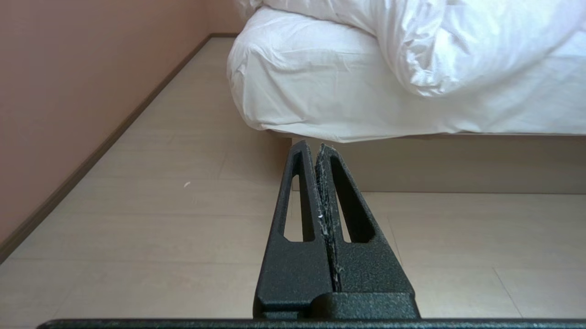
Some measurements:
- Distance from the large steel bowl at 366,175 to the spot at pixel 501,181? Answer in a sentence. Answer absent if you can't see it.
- absent
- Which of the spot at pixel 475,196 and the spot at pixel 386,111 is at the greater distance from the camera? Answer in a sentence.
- The spot at pixel 475,196 is the more distant one.
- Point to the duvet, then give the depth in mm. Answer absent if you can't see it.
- 439,50, 623 mm
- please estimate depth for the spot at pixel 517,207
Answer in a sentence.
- It's 1052 mm away.
